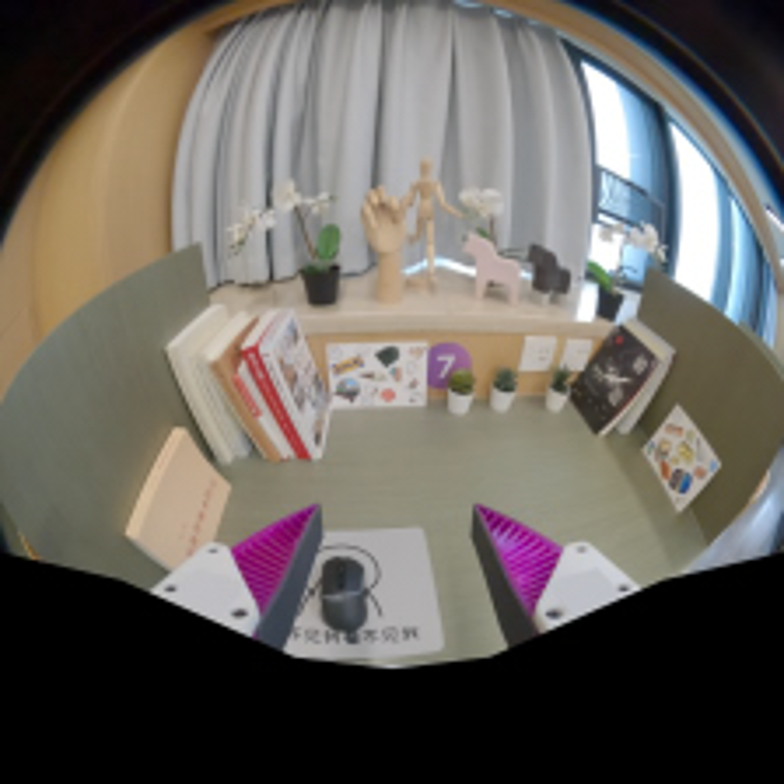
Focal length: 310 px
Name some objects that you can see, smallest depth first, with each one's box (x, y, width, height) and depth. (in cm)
black computer mouse: [322, 556, 46, 78], 30.1 cm
white mouse pad: [284, 528, 160, 134], 31.3 cm
book: [126, 427, 105, 143], 34.5 cm
book: [200, 312, 84, 150], 41.8 cm
book: [242, 308, 90, 150], 45.2 cm
book: [164, 304, 88, 162], 50.3 cm
wooden hand model: [360, 186, 50, 118], 52.5 cm
book: [570, 326, 88, 108], 55.9 cm
book: [616, 318, 60, 116], 56.0 cm
wooden mannequin figure: [402, 158, 60, 126], 58.0 cm
white orchid plant: [228, 178, 112, 95], 58.3 cm
white orchid plant: [458, 186, 46, 59], 58.6 cm
pink horse figurine: [462, 234, 60, 70], 61.3 cm
small potted plant: [448, 368, 28, 48], 63.1 cm
small potted plant: [490, 368, 28, 45], 64.1 cm
purple round sign: [427, 343, 45, 45], 64.2 cm
sticker sheet: [326, 343, 101, 67], 64.4 cm
small potted plant: [546, 364, 24, 49], 66.2 cm

